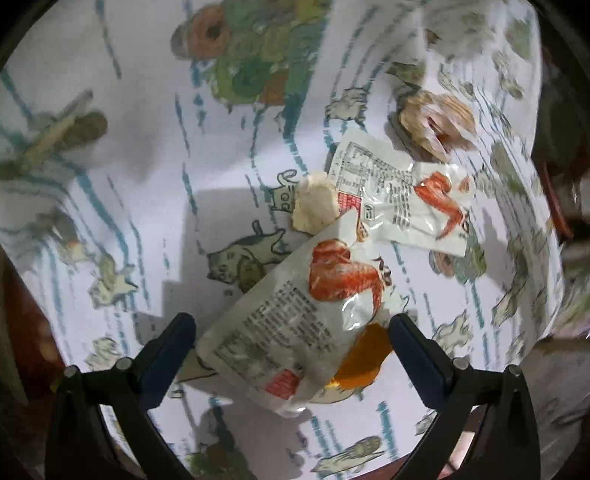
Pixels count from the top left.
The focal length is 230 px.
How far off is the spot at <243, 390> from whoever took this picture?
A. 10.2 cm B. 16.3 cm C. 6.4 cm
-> A
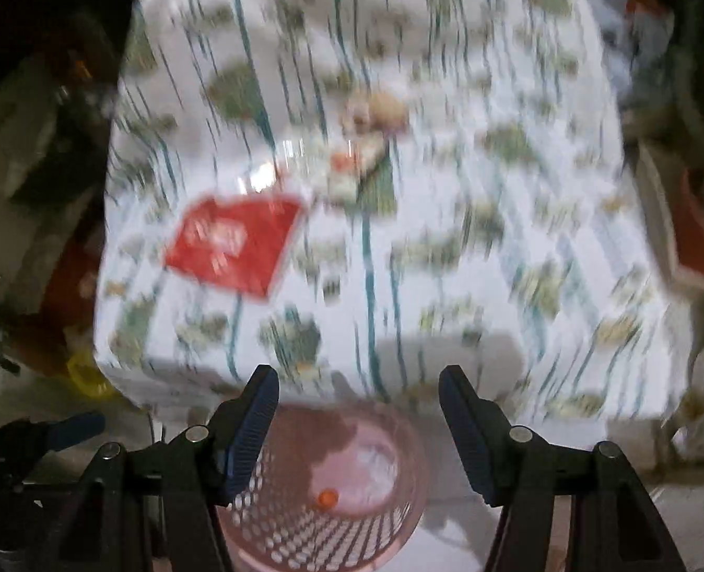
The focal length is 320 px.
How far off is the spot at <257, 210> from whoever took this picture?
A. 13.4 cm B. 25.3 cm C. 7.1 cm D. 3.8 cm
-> B
